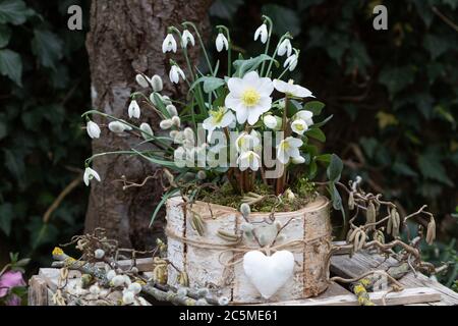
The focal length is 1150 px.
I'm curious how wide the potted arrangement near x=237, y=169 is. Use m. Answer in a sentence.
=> The physical width of the potted arrangement near x=237, y=169 comes out to 0.31 m.
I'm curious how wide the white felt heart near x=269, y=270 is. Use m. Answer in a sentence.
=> The physical width of the white felt heart near x=269, y=270 comes out to 0.06 m.
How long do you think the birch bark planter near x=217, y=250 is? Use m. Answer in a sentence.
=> The estimate for the length of the birch bark planter near x=217, y=250 is 0.20 m.
